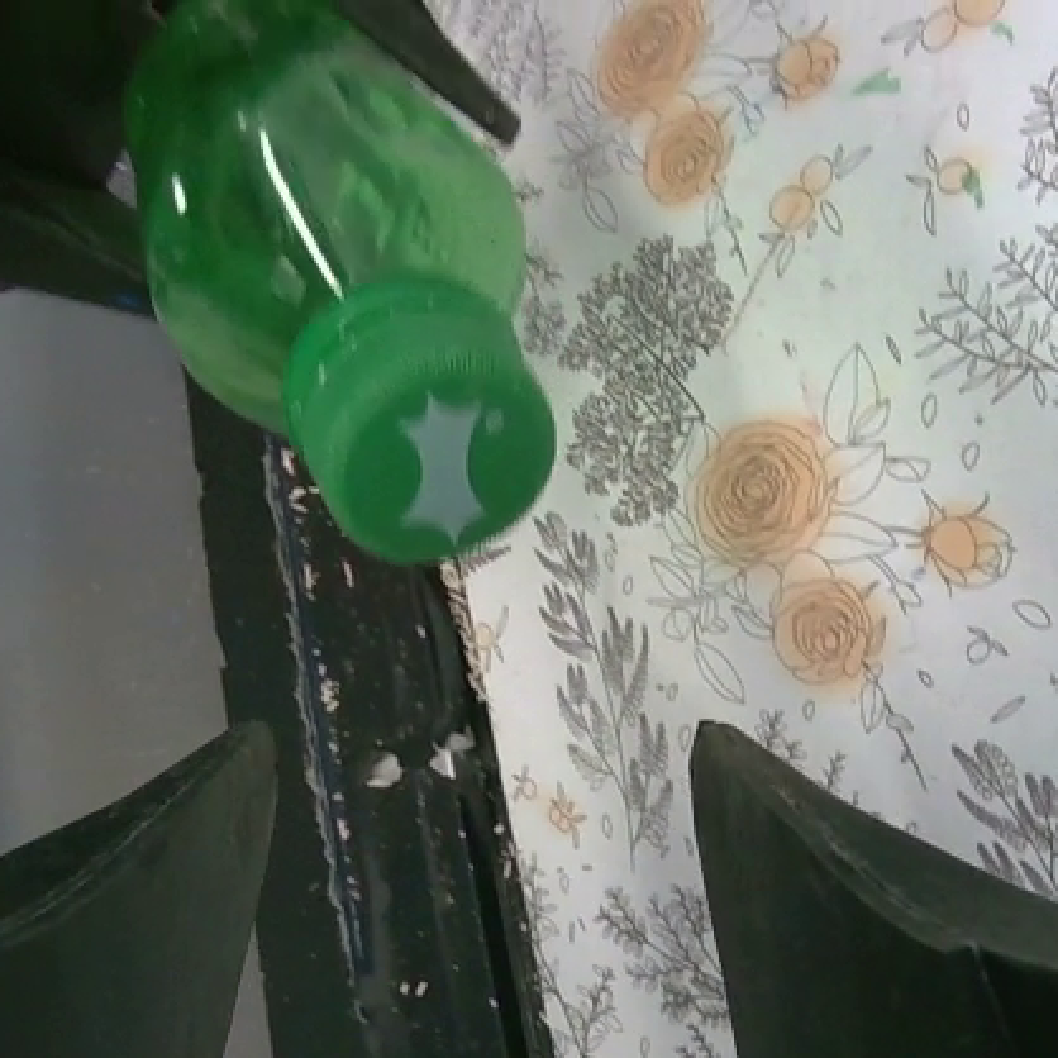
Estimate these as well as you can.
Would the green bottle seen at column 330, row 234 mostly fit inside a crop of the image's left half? yes
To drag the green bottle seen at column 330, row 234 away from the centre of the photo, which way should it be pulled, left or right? left
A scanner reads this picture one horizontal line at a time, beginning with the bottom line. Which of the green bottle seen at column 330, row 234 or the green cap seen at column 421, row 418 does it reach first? the green cap
